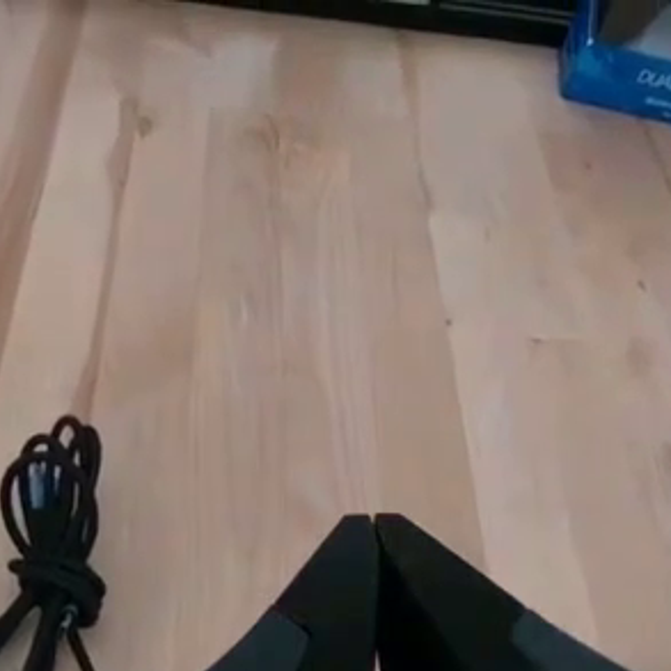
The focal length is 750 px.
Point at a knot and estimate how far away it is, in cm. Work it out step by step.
Position in the image: (51, 575)
Edges: (15, 561), (101, 604)
Apparent size = √((101 − 15)² + (604 − 561)²) = 96 px
Real size ≈ 3.7 cm
Depth = focal length × real size ÷ apparent size = 750 × 3.7 ÷ 96 = 28.9 cm
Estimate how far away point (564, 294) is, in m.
0.44
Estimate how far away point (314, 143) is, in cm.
48.3
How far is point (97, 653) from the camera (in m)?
0.30
